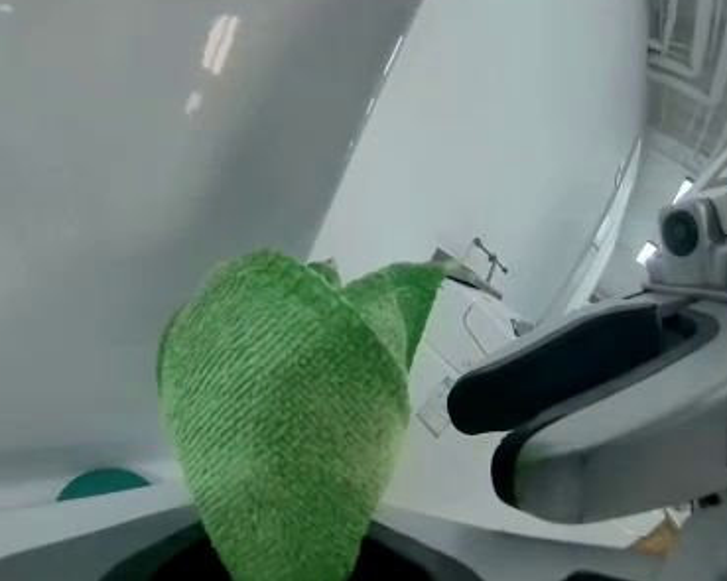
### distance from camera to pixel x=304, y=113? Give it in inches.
4.0 in

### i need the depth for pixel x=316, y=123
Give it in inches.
4.3 in

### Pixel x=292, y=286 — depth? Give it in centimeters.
5.7 cm

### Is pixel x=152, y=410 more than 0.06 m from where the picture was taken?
Yes

